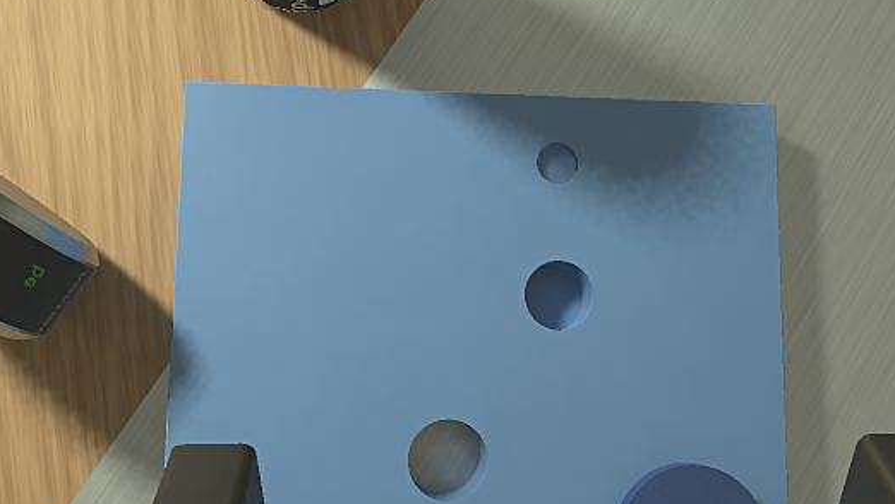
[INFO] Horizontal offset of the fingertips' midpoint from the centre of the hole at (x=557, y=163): 9.5 centimeters
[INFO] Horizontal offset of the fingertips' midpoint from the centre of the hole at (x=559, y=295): 6.1 centimeters
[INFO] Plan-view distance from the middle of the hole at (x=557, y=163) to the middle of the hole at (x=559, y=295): 4.6 centimeters
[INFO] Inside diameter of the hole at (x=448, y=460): 2.7 centimeters
